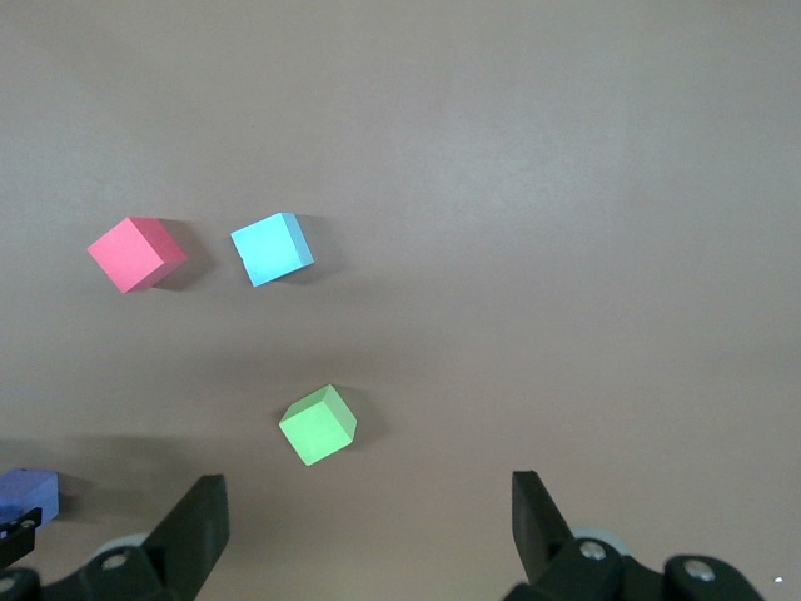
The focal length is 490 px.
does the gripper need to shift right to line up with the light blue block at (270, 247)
no
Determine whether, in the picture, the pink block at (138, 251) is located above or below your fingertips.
above
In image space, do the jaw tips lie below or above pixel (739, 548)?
above
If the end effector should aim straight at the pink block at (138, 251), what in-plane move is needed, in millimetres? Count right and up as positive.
-264, 74
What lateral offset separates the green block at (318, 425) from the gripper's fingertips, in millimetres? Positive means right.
-79
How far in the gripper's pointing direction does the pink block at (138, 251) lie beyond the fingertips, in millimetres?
354
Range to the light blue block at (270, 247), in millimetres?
502
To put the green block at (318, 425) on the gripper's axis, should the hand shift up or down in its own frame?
down
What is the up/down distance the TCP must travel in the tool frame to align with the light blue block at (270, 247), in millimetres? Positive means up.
77
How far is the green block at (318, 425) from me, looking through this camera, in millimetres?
532
